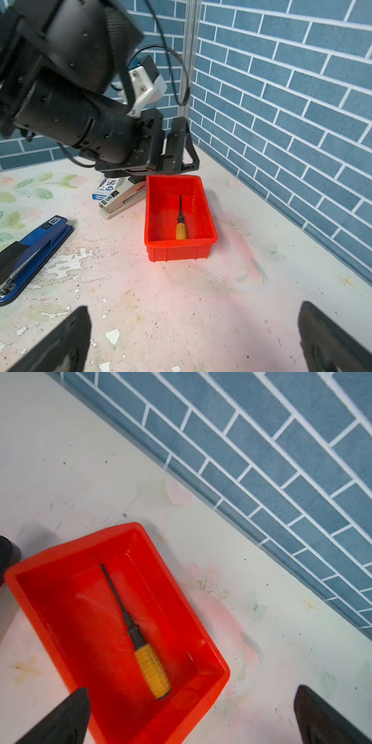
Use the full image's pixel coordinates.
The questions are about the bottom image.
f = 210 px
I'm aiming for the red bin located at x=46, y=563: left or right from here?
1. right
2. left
2. left
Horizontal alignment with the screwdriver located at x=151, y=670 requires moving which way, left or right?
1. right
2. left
2. left
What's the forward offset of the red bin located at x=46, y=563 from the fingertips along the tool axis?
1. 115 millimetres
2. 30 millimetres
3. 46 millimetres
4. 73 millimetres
1. 115 millimetres
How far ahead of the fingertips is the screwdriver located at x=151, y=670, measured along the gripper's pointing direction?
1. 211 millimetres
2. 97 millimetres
2. 97 millimetres
